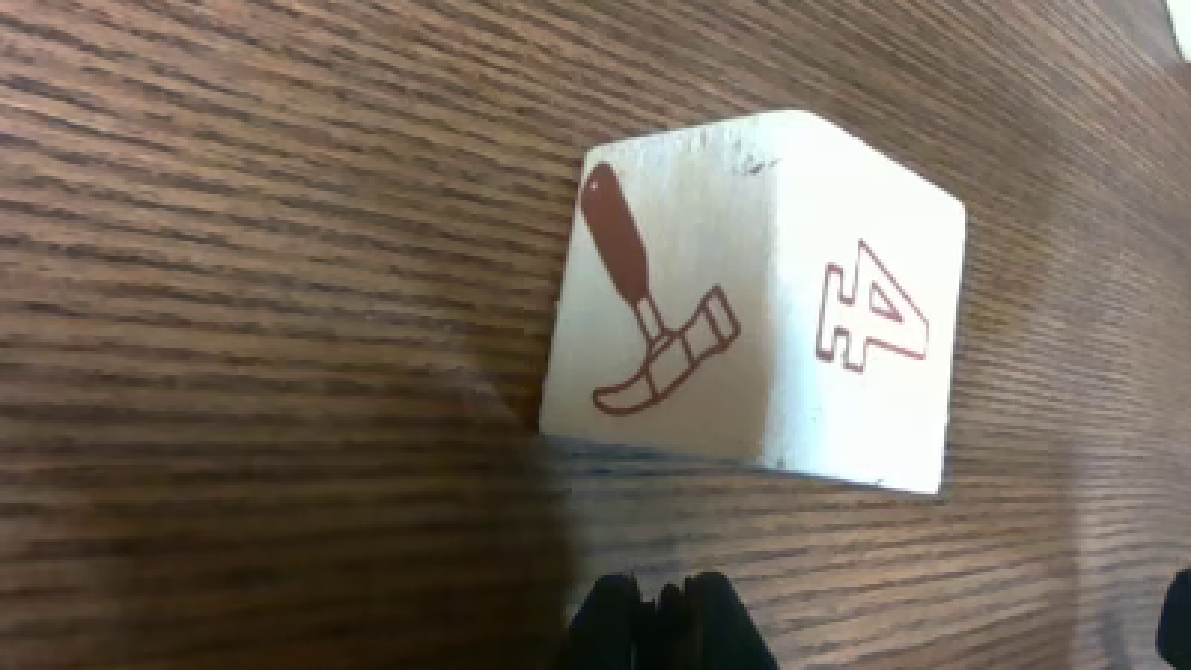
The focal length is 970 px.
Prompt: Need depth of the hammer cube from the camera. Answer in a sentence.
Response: I'd say 79mm.

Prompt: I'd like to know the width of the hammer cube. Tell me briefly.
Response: Somewhere near 39mm.

